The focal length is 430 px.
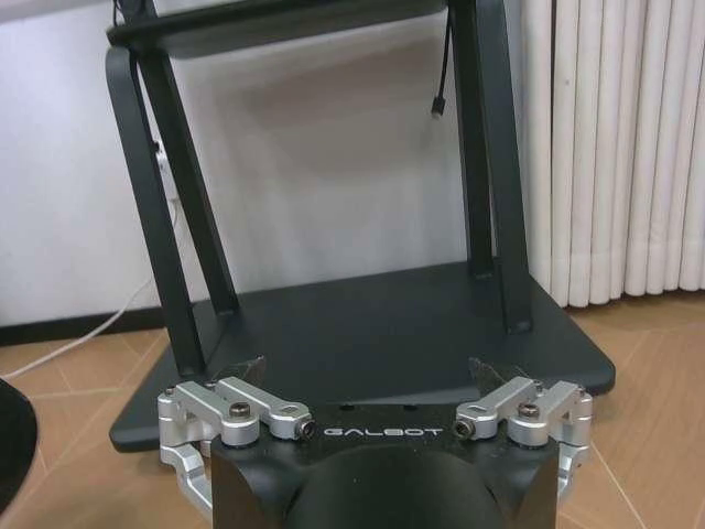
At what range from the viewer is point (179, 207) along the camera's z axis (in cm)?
94.3

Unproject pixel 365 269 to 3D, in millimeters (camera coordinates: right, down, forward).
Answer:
(42, 3, 981)

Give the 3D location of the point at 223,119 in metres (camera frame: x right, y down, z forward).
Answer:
(-0.250, -0.301, 0.872)

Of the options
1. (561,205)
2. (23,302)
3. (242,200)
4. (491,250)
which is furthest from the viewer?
(23,302)

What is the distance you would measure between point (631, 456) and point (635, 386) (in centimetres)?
14.2

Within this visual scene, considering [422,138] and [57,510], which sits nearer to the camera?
[57,510]

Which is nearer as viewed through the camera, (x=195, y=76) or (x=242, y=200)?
(x=195, y=76)

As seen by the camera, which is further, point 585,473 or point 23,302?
point 23,302

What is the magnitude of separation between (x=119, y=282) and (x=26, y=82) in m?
0.454

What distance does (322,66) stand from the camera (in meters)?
0.825

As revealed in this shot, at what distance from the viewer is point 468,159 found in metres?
0.770

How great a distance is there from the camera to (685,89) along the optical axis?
2.203 feet

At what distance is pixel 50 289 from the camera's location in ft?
3.443

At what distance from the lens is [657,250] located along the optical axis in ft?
2.531

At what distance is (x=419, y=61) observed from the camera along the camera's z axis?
81.3 cm

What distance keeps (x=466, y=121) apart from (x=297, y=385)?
20.46 inches

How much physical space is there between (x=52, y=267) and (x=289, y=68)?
0.733 meters

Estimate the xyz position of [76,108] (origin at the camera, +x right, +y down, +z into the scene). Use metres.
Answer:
(-0.554, -0.328, 0.878)

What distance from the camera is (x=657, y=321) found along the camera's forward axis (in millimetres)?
770

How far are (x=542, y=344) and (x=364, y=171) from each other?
1.593 feet

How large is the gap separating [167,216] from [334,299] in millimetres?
356

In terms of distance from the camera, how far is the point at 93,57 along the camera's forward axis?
0.839 metres

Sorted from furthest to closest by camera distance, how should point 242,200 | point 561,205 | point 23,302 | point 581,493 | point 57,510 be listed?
1. point 23,302
2. point 242,200
3. point 561,205
4. point 57,510
5. point 581,493
